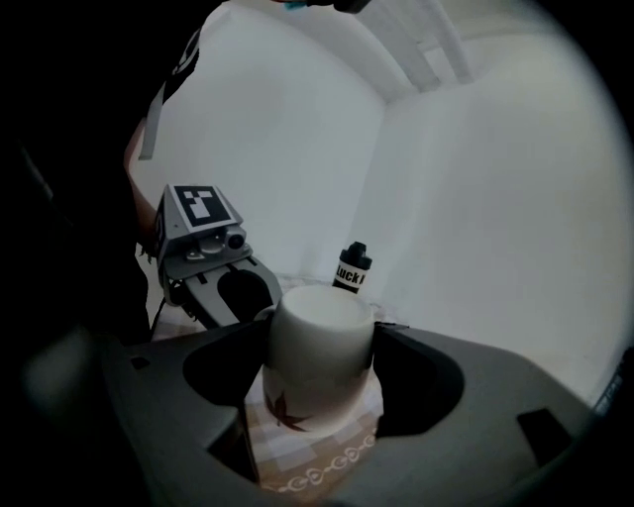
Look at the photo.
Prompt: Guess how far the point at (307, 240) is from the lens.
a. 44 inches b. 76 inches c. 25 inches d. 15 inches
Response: c. 25 inches

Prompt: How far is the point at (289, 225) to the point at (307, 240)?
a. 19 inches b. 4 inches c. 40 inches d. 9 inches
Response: b. 4 inches

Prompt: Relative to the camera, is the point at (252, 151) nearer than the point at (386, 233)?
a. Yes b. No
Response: a. Yes

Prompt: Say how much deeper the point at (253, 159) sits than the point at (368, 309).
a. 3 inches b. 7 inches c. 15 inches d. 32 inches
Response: c. 15 inches

